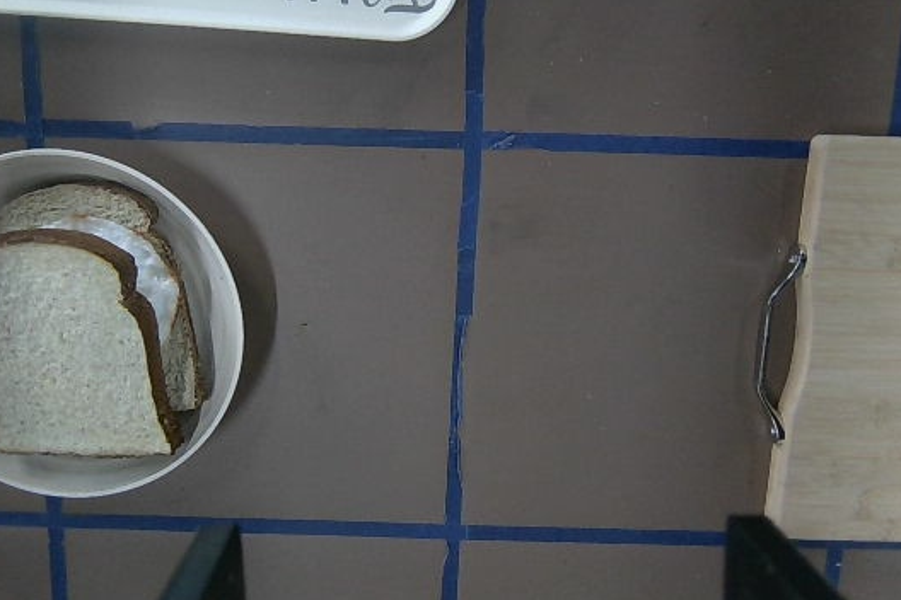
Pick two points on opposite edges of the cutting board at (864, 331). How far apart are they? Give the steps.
Physical size ≈ 23.7 cm
Endpoints: (864, 138), (864, 539)
Size in pixels = 539 − 138 = 401 px
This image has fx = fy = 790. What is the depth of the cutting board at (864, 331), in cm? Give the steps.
Distance from the camera = focal length × physical size ÷ size in pixels = 790 × 23.7 ÷ 401 = 46.7 cm
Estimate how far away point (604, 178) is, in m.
0.446
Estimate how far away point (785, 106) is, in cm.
43.8
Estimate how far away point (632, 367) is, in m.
0.466
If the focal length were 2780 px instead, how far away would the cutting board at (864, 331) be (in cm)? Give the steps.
Distance from the camera = focal length × physical size ÷ size in pixels = 2780 × 23.7 ÷ 401 = 164.3 cm
